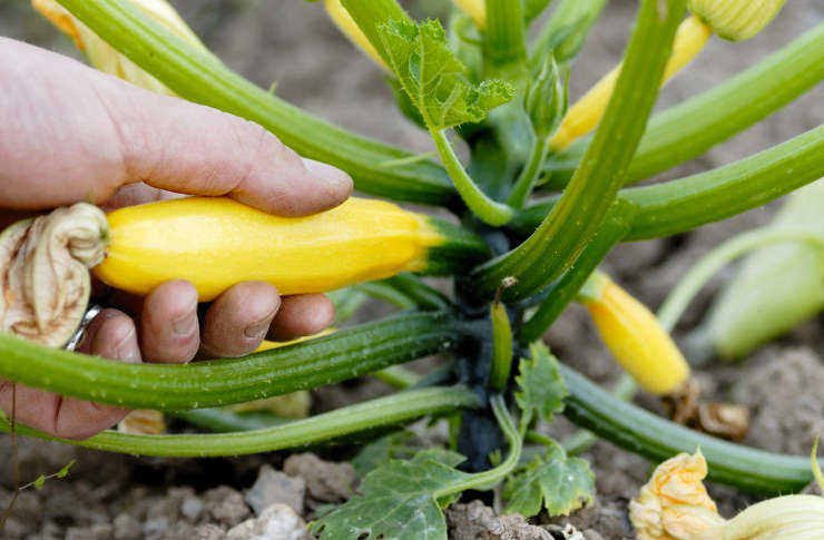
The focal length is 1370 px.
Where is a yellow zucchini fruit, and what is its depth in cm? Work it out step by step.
Location: (276, 247)
Endpoints: (109, 247), (487, 247)
Apparent size = 487 - 109 = 378 px
Actual size ≈ 12.3 cm
Distance = focal length × actual size / apparent size = 1370 × 12.3 / 378 = 44.6 cm
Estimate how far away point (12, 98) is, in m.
0.41
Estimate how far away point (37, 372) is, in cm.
38.9
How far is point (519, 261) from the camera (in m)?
0.46
